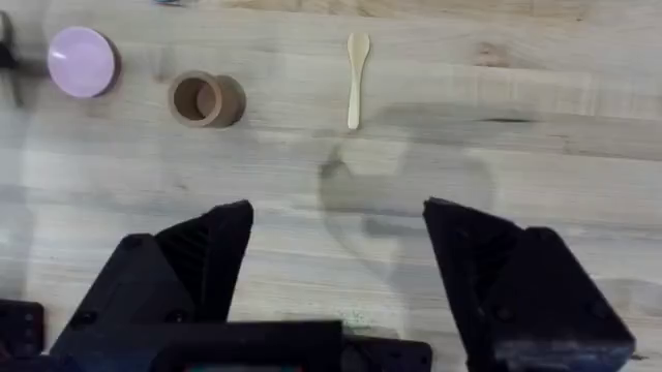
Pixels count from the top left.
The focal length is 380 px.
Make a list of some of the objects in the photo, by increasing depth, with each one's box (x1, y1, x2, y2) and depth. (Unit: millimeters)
1. wooden spoon: [348, 33, 370, 130], 426 mm
2. brown cup: [169, 70, 246, 127], 440 mm
3. pink plate: [48, 27, 116, 98], 442 mm

